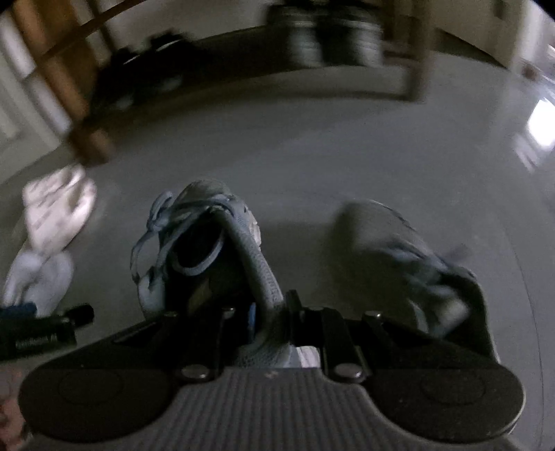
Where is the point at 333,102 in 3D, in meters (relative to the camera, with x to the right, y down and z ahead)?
(0.106, -0.251, 0.433)

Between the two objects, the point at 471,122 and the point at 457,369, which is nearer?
the point at 457,369

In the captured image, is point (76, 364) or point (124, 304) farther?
point (124, 304)

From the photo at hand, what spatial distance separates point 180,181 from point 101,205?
166 millimetres

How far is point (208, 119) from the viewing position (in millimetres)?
454

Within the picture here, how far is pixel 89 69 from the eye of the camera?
1.184 feet

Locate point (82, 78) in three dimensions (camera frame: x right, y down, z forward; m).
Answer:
(-0.408, -0.326, 0.344)

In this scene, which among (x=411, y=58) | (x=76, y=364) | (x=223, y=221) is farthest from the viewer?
(x=411, y=58)

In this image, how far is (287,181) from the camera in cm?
34.8

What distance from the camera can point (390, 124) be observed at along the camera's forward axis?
0.388m

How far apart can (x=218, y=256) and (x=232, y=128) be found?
1.200ft

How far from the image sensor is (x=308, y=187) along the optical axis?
13.34 inches

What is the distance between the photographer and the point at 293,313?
4.07 inches

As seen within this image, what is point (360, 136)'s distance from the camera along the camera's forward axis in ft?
1.245

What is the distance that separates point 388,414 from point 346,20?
0.403 m

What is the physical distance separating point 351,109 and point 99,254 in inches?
19.37

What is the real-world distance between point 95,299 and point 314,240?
0.314 m

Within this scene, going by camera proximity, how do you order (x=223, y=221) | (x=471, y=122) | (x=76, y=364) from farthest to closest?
1. (x=471, y=122)
2. (x=223, y=221)
3. (x=76, y=364)

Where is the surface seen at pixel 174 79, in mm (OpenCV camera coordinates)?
(-168, -253, 339)

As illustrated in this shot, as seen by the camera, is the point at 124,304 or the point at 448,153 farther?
the point at 448,153

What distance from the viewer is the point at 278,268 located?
0.944 feet

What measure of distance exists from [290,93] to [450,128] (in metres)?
0.323

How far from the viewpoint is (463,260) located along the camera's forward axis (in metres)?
0.260
